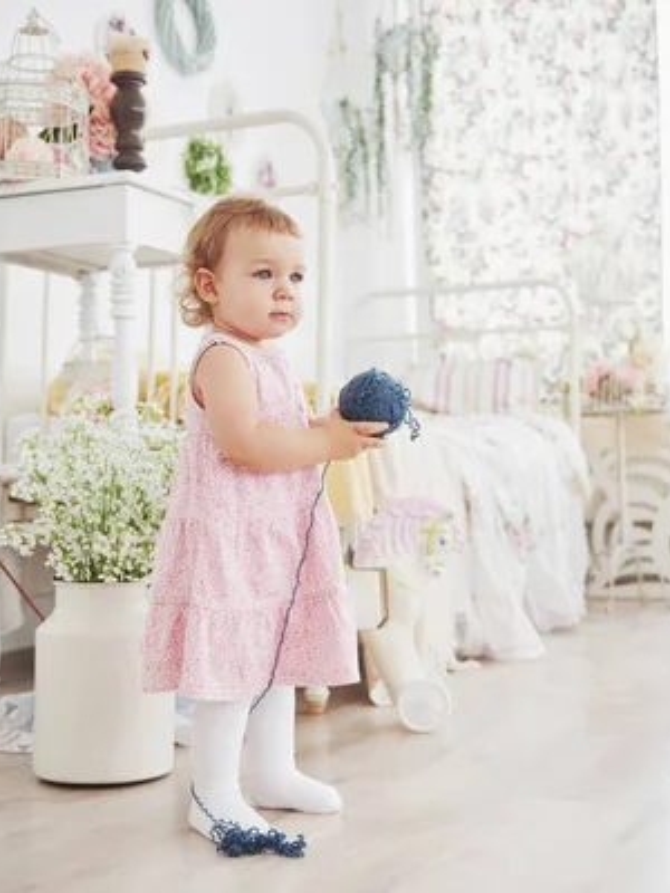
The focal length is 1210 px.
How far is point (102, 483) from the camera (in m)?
1.785
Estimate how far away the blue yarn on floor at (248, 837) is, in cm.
136.4
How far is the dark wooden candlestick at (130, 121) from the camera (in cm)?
213.3
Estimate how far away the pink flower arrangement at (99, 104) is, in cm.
234.0
